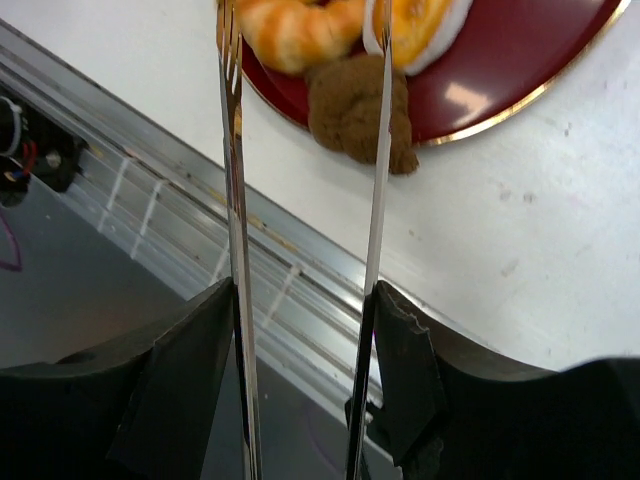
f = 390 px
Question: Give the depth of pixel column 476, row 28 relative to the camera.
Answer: 0.274 m

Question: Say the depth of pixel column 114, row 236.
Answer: 0.426 m

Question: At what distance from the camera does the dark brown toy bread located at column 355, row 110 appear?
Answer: 0.249 m

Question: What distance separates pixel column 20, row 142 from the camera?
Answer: 0.434 m

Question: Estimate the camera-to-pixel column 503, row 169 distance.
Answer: 0.280 m

